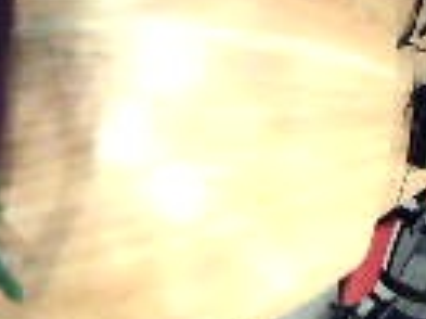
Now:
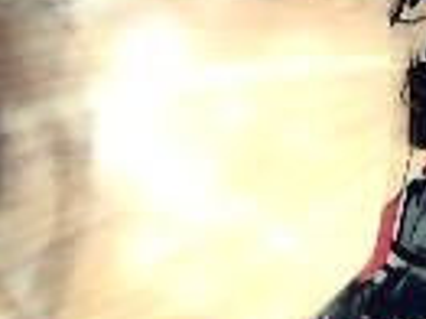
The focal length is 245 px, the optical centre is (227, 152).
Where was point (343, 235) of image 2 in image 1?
[338, 227]
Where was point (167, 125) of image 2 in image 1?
[205, 74]
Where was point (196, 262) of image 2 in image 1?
[206, 207]
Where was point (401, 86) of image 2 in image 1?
[404, 105]
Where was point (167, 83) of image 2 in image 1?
[211, 41]
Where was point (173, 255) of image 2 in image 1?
[188, 193]
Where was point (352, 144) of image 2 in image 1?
[354, 139]
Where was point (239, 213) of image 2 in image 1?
[250, 169]
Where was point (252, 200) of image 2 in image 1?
[262, 160]
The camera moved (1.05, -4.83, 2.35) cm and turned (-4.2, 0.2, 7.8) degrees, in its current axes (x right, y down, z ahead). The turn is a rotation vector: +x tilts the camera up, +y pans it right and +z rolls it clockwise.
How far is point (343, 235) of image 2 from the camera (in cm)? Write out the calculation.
Same point in image 1: (338, 227)
Lens distortion: too large to triangulate
Estimated depth: about 28.3 cm
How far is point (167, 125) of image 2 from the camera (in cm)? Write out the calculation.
Same point in image 1: (205, 74)
Lens distortion: small
Corrected for the turn = (205, 74) rotated by (4.2, -0.2, -7.8) degrees = (192, 58)
Disparity in y = 58 - 125 = -67 px
Pixels from centre = 58 - 152 = -94 px
Depth = (focal length * move down - pixels from centre * move ahead) / disparity = (245 * (-4.83) - (-94) * 2.35) / (-67) = (-1183.35 - (-220.9)) / (-67) = -962.45 / (-67) = 14.4 cm
